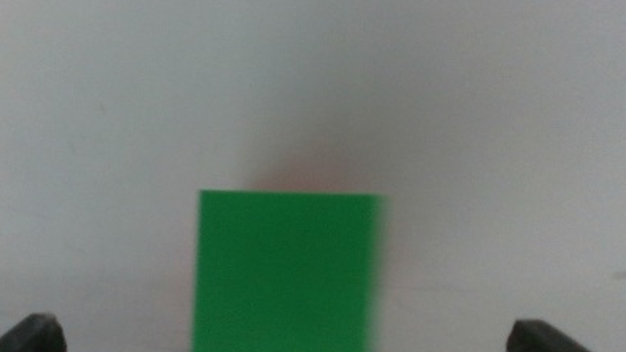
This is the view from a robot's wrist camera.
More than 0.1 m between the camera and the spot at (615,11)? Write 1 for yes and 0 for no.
1
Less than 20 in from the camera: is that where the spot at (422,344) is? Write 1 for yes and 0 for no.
1
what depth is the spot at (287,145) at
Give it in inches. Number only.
12
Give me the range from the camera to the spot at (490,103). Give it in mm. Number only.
312
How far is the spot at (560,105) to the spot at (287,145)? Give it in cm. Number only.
12
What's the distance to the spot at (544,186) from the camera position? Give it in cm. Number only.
31
